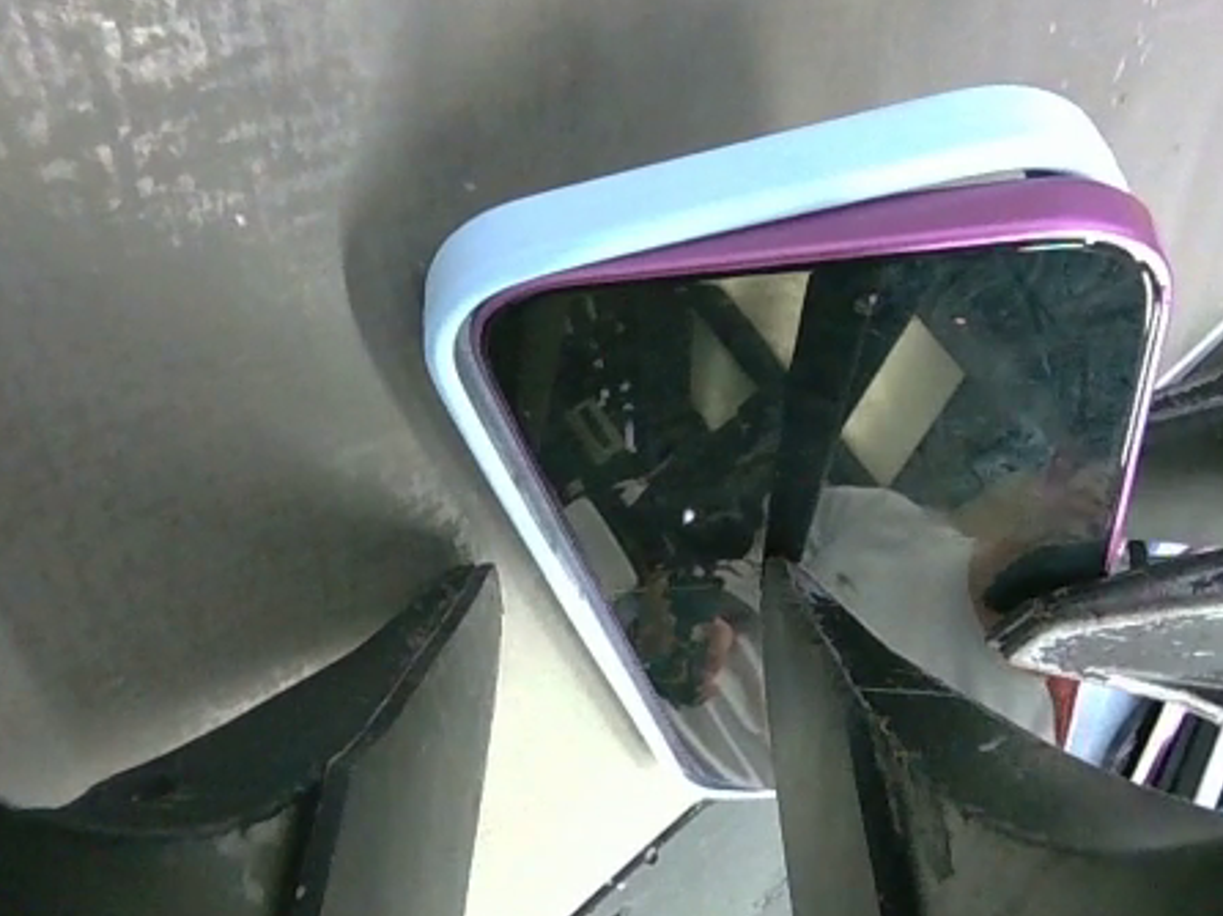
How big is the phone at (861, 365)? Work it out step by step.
Real size: about 8.1 cm
Endpoints: (536, 555), (1135, 206)
Apparent size = sqrt((1135 - 536)^2 + (555 - 206)^2) = 693 px
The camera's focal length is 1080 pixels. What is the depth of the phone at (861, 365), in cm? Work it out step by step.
Distance from the camera = focal length * real size / apparent size = 1080 * 8.1 / 693 = 12.6 cm
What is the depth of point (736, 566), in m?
0.14
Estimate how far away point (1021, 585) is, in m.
0.15
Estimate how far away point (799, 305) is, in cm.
11.0
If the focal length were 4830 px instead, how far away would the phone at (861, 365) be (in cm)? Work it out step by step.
Distance from the camera = focal length * real size / apparent size = 4830 * 8.1 / 693 = 56.5 cm
